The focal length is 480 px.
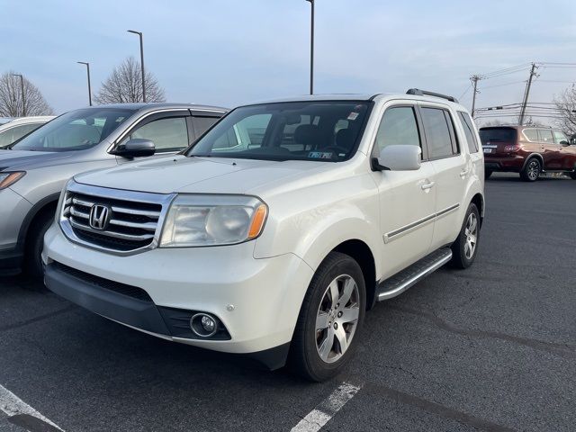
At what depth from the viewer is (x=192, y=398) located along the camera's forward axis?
2.77 m

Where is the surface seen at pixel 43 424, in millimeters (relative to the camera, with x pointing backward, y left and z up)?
(-2494, 1258, -1073)

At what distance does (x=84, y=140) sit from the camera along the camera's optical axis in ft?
17.1

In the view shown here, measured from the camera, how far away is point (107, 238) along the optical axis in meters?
2.79

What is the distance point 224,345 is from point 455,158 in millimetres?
3319

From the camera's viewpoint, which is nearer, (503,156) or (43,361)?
(43,361)

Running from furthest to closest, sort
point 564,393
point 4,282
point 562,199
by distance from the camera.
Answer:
point 562,199 → point 4,282 → point 564,393

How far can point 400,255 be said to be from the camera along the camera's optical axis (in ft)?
12.1

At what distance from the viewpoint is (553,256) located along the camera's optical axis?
19.9 ft

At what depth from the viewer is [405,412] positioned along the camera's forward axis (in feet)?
8.72

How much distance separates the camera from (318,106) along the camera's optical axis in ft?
12.8

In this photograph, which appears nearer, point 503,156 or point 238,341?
point 238,341

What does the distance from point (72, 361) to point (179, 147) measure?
3.26 meters

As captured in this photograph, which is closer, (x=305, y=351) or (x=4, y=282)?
(x=305, y=351)

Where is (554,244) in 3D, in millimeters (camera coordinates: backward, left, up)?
(-6758, -3723, -395)

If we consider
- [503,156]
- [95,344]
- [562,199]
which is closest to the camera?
[95,344]

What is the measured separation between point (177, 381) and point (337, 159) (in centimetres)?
176

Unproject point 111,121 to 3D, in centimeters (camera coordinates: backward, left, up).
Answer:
(-534, 195, 104)

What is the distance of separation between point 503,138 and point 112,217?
15602mm

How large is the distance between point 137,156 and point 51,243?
6.27 ft

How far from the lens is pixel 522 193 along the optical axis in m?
13.1

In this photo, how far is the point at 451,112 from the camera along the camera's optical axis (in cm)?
502

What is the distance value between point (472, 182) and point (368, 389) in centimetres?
302
